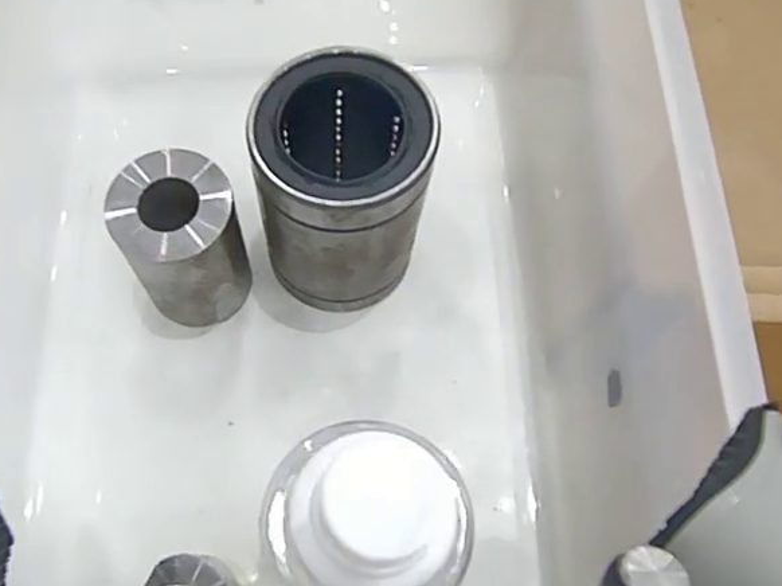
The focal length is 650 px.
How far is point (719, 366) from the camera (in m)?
0.123
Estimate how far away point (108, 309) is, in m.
0.232
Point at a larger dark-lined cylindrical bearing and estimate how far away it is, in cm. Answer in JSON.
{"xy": [340, 131], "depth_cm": 18.8}
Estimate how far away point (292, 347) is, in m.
0.227
